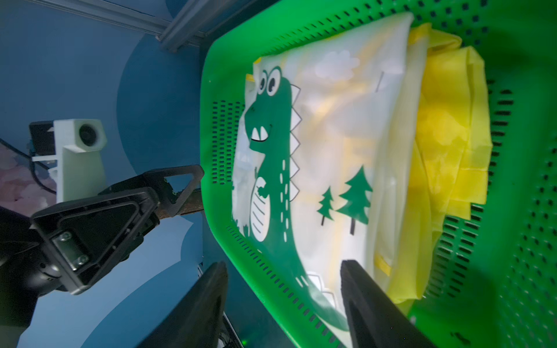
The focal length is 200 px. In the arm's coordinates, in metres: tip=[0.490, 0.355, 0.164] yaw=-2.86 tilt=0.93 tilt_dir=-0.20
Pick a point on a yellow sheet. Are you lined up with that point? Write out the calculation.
Yellow sheet: at (446, 126)
Where the gripper would land, going straight down: (345, 243)
Offset right in the image ≈ 0.039 m
Offset up in the image ≈ 0.075 m
Image right, in the arm's axes = (cos(yaw), sin(yaw)) = (cos(-2.86), sin(-2.86)) = (-0.961, -0.278)
Image up, in the arm's axes = (-sin(yaw), cos(yaw)) = (0.278, -0.961)
Move = offset right × image right + offset up × image up = 0.039 × (-0.961, -0.278) + 0.075 × (0.278, -0.961) = (-0.017, -0.083) m
New position = tip + move = (0.490, 0.355) + (-0.017, -0.083) = (0.473, 0.272) m
Distance to move = √((-0.017)² + (-0.083)²) = 0.085 m
Lined up (within 0.02 m)? 0.085 ≥ 0.02, so no
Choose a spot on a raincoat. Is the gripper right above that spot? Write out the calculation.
Raincoat: at (331, 150)
Where the gripper would land, going straight down: (345, 243)
Offset right in the image ≈ -0.018 m
Offset up in the image ≈ 0.059 m
Image right, in the arm's axes = (cos(yaw), sin(yaw)) = (cos(-2.86), sin(-2.86)) = (-0.961, -0.278)
Image up, in the arm's axes = (-sin(yaw), cos(yaw)) = (0.278, -0.961)
Move = offset right × image right + offset up × image up = -0.018 × (-0.961, -0.278) + 0.059 × (0.278, -0.961) = (0.034, -0.052) m
New position = tip + move = (0.490, 0.355) + (0.034, -0.052) = (0.524, 0.303) m
Distance to move = √(0.034² + (-0.052)²) = 0.062 m
Lined up (within 0.02 m)? 0.062 ≥ 0.02, so no
